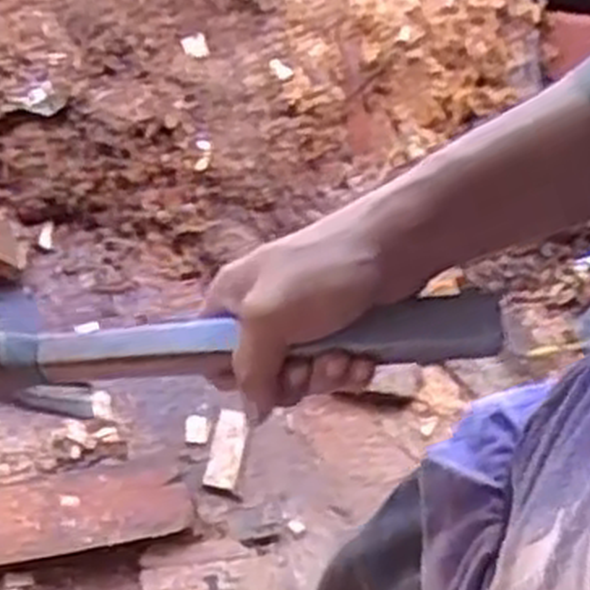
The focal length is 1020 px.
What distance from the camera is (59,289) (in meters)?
1.56

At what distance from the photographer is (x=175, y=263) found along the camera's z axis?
156.7 centimetres

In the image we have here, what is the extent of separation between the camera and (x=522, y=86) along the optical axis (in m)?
1.52

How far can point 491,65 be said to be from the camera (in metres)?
1.54

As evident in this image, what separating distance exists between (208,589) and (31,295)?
0.54m

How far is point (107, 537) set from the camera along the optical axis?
131.1cm

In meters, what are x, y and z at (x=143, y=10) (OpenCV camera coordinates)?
(-0.237, -0.439, 1.586)

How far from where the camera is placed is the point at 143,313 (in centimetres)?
156.8

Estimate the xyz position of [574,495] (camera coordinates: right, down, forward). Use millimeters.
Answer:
(102, 74, 378)

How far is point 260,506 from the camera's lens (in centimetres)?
139.4

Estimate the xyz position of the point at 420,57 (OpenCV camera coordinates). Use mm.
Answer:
(182, -349, 1543)

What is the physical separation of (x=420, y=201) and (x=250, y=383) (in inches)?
4.53

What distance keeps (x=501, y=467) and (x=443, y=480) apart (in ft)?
0.11

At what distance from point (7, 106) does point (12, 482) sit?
60.4cm

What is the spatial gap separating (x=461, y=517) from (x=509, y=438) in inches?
1.92

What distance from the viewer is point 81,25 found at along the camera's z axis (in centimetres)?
161.5

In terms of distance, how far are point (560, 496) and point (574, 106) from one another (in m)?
0.17

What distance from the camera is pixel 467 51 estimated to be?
1547 mm
